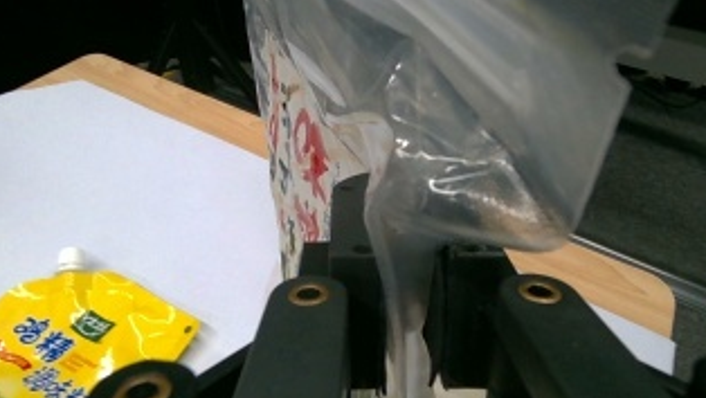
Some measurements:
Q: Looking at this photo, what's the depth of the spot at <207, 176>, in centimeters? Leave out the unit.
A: 50.1
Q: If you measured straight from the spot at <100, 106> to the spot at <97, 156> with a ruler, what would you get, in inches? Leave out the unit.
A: 3.8
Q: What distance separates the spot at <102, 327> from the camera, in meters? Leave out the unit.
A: 0.370
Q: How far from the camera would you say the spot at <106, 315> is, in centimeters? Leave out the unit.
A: 37.8
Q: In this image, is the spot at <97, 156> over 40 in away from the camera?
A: no
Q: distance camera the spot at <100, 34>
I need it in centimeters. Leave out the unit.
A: 140.6
